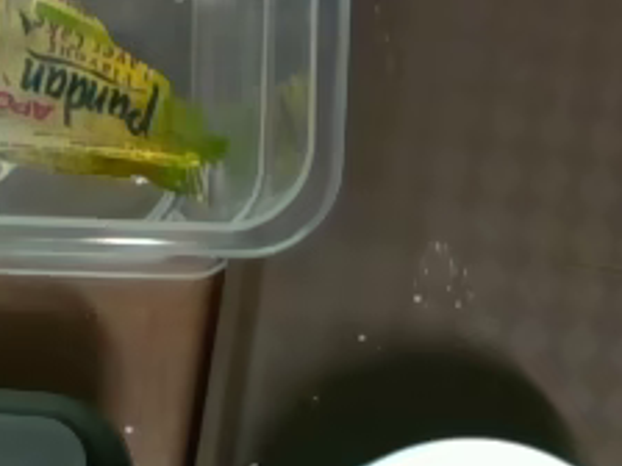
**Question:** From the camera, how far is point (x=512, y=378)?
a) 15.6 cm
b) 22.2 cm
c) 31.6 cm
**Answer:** c) 31.6 cm

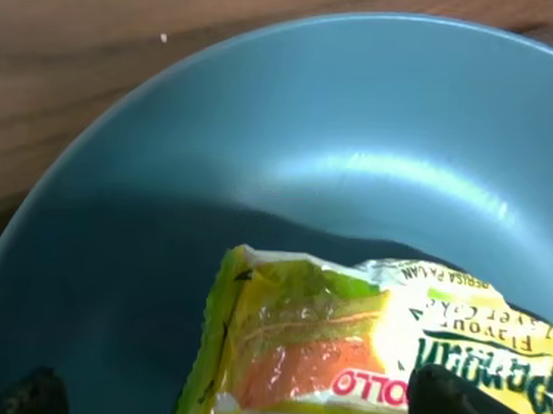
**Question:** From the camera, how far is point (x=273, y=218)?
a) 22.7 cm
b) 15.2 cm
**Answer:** b) 15.2 cm

